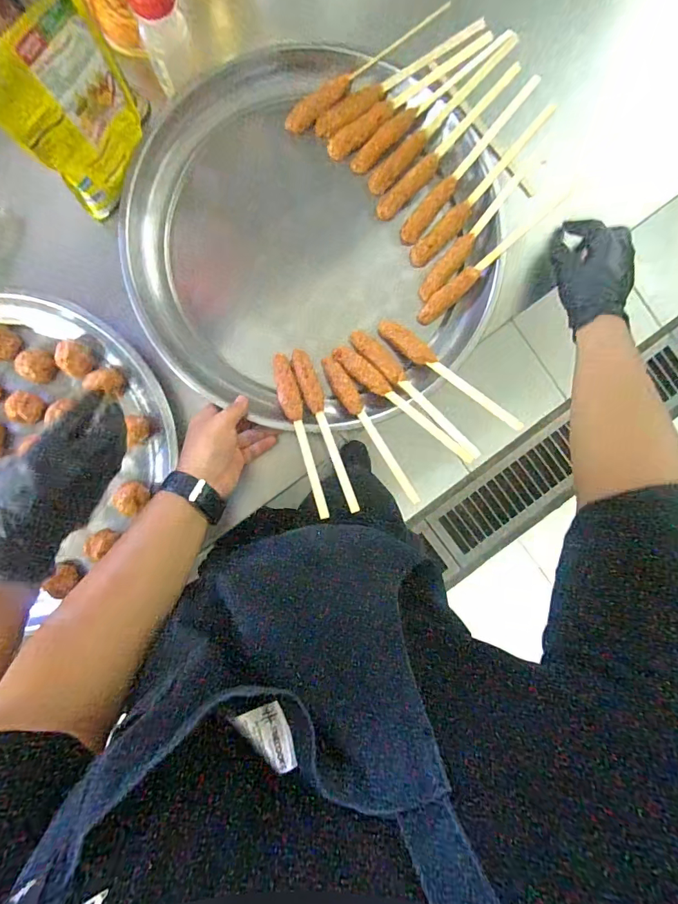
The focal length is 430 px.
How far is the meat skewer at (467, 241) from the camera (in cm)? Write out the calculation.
Endpoints: (541, 161), (420, 297)
Actual size: about 21.9 cm
Size in the image = sqrt((541 - 420)^2 + (297 - 161)^2) = 182 px
Distance from the camera = focal length * actual size / size in the image = 430 * 21.9 / 182 = 51.7 cm
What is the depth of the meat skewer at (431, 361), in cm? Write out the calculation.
Endpoints: (380, 322), (517, 431)
Actual size: about 20.4 cm
Size in the image = sqrt((517 - 380)^2 + (431 - 322)^2) = 175 px
Distance from the camera = focal length * actual size / size in the image = 430 * 20.4 / 175 = 50.1 cm
